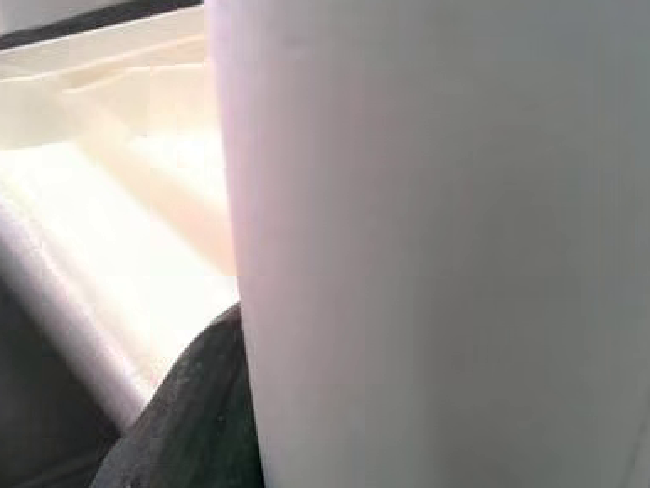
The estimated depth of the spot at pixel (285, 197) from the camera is 5 cm.
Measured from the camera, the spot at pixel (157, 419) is 7 cm away.
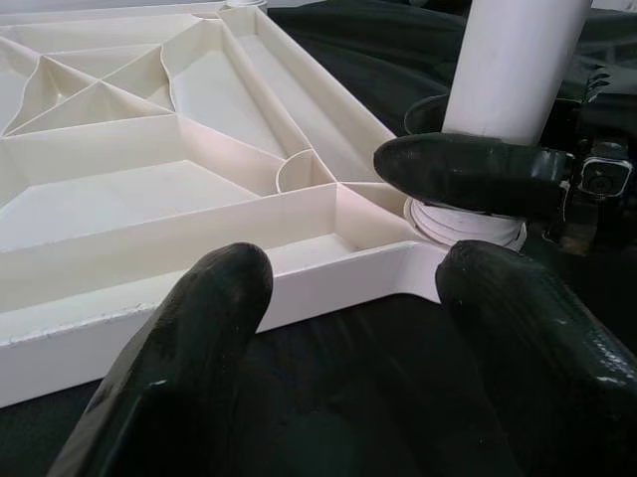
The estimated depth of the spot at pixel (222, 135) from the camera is 14 cm.
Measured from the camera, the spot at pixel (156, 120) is 15 cm away.
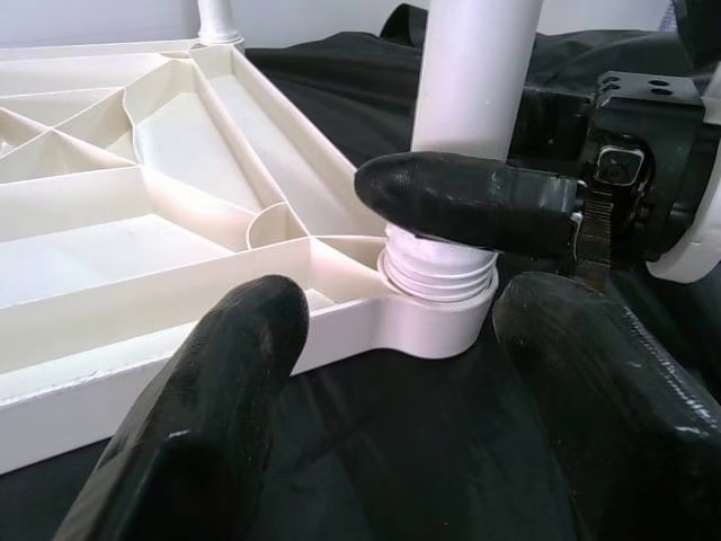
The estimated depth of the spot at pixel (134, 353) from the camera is 12 cm.
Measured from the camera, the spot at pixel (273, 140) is 22 cm away.
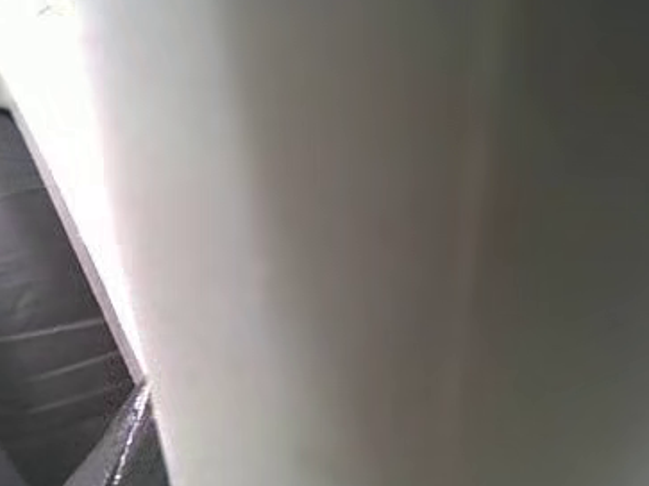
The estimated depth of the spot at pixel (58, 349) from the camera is 21 cm.
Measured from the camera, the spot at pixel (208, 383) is 6 cm away.
